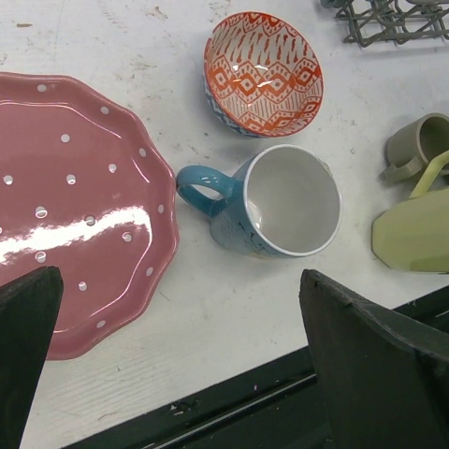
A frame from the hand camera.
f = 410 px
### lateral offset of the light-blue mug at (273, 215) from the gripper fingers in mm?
right by 76 mm

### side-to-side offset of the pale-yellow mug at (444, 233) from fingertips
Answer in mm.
right by 217 mm

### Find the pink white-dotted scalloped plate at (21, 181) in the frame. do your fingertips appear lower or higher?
lower

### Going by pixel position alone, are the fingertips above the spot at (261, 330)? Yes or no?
yes

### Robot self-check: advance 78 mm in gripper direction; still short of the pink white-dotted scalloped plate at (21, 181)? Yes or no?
yes

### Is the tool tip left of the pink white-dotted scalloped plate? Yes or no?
no

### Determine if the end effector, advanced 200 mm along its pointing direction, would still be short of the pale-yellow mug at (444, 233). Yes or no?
no

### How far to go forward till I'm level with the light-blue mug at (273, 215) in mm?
160 mm

